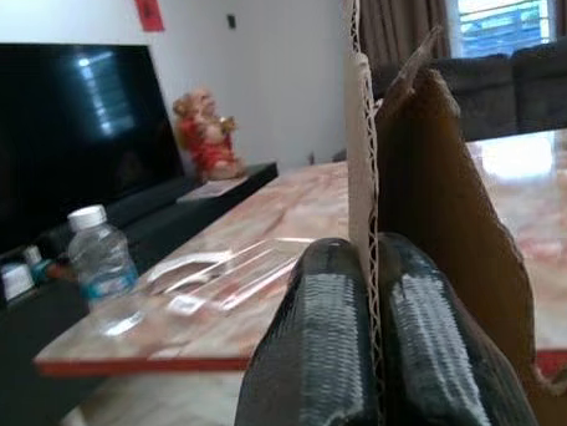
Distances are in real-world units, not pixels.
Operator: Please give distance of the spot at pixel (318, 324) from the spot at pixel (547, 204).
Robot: I'd say 25.3 inches.
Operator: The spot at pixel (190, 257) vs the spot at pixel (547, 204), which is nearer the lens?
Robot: Closer: the spot at pixel (547, 204)
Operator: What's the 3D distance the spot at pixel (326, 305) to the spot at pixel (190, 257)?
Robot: Roughly 25.9 inches in a straight line.
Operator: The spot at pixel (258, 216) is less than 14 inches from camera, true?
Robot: No
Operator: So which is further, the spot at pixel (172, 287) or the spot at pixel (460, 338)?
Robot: The farther one is the spot at pixel (172, 287).
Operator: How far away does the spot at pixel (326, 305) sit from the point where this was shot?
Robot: Somewhere near 2.6 inches.
